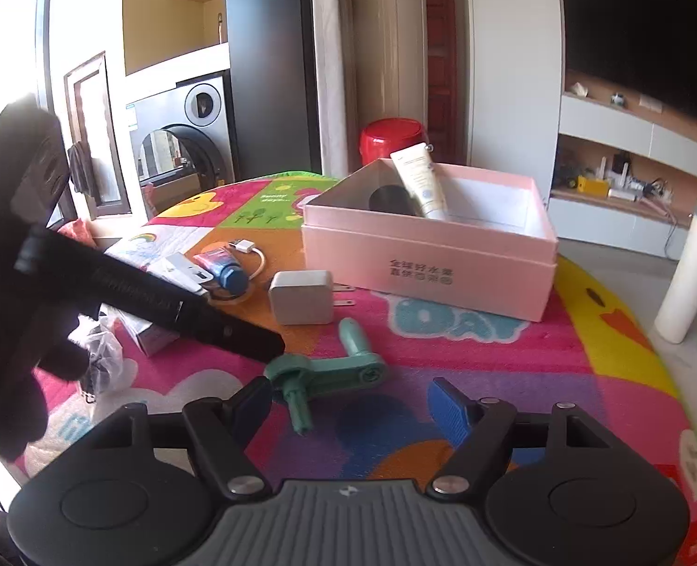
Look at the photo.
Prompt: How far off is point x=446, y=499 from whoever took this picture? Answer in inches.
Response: 2.0 inches

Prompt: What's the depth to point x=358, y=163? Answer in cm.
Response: 130.8 centimetres

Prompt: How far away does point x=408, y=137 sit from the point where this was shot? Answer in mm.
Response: 1124 millimetres

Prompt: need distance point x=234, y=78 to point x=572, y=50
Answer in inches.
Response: 61.6 inches

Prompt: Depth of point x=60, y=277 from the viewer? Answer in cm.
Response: 9.6 centimetres

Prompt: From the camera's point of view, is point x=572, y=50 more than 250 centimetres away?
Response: no

